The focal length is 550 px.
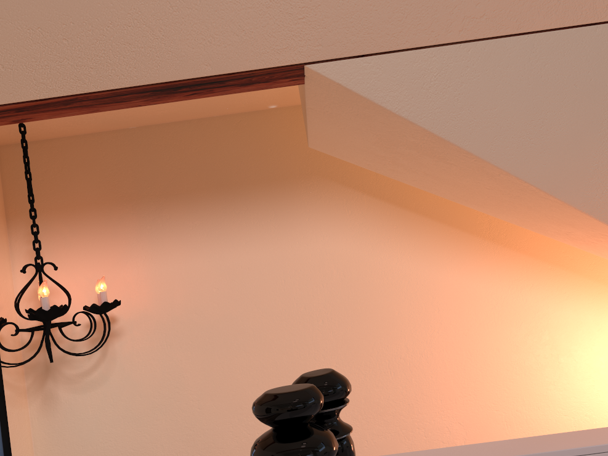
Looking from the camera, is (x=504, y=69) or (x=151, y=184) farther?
(x=151, y=184)

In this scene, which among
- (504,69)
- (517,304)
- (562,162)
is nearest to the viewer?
(504,69)

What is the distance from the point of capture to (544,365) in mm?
2542

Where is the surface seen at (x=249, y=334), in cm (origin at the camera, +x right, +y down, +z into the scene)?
(-26, 51, 259)

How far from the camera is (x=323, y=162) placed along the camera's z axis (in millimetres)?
2675

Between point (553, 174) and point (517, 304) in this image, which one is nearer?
point (553, 174)

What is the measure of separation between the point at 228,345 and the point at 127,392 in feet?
1.75

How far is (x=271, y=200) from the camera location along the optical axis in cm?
265

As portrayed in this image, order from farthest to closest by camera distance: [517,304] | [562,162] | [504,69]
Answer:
[517,304] → [562,162] → [504,69]

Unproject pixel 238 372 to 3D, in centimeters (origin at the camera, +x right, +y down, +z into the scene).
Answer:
(-31, 69, 257)

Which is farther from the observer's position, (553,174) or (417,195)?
(417,195)

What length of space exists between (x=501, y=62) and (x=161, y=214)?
1.78m

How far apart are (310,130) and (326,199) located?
797mm

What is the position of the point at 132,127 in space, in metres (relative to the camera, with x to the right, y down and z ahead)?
(-0.85, -0.49, 2.72)

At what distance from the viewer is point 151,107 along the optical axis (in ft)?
8.20

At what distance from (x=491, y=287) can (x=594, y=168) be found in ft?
3.76

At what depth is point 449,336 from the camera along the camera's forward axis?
2565mm

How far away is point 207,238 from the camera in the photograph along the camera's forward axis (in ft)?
8.66

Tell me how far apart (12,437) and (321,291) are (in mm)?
1548

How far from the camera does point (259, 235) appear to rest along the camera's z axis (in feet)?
8.65

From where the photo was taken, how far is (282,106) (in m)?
2.72

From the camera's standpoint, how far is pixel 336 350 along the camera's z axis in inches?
101

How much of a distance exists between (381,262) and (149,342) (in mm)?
1177
